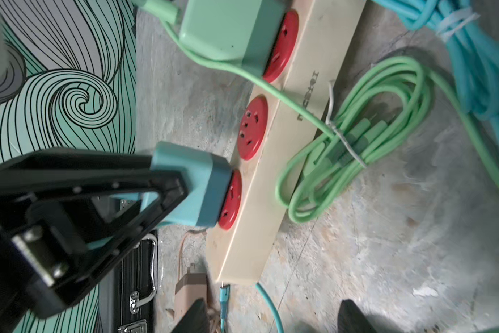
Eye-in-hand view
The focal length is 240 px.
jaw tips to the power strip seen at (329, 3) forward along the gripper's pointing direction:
8 centimetres
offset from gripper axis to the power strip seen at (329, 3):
3 centimetres right, 10 centimetres up
